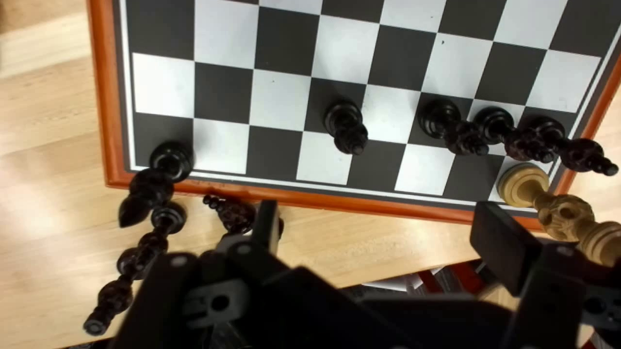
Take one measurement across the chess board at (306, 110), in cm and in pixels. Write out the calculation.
Real size ≈ 37.3 cm
Edges: (101, 110), (603, 110)
Apparent size = 603 - 101 = 502 px
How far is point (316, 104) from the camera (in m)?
0.26
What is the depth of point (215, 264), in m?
0.11
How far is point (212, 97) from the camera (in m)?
0.25
